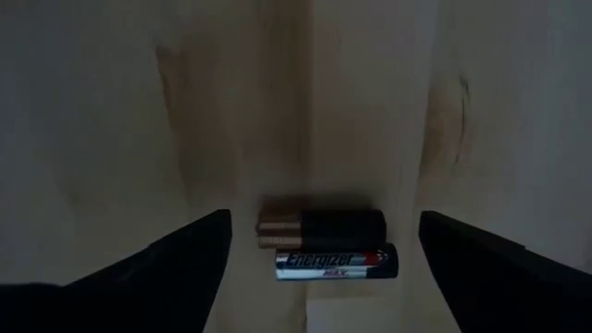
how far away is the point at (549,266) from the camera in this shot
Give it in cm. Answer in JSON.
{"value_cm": 6.3}

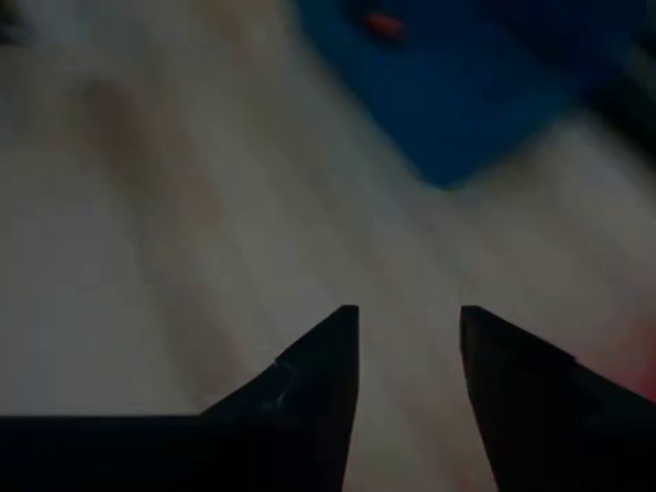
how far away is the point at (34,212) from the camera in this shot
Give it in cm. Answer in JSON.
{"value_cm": 27.2}

